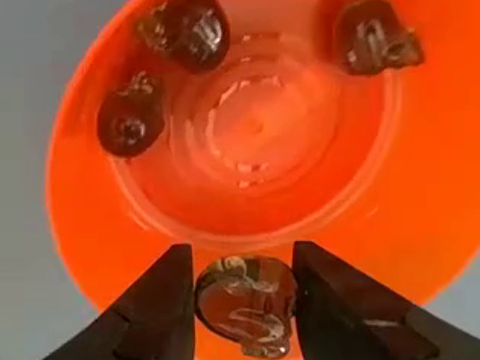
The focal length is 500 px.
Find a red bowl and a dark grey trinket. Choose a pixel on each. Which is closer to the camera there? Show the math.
Red bowl: pixel (89, 177), depth ~ 13.0 cm
Dark grey trinket: pixel (244, 296), depth ~ 9.4 cm
Comparison: 9.4 < 13.0
Closer: dark grey trinket
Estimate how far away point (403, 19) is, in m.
0.13
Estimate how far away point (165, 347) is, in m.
0.06
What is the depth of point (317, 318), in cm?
8.8
